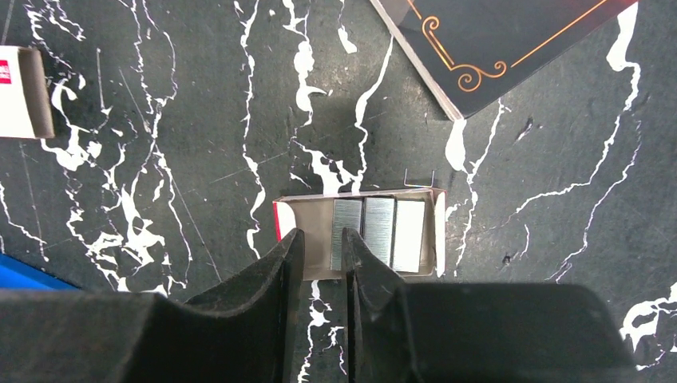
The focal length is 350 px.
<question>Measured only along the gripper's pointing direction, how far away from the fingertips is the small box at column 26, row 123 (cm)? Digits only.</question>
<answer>4</answer>
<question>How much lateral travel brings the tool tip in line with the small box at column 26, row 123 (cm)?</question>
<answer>13 to the left</answer>
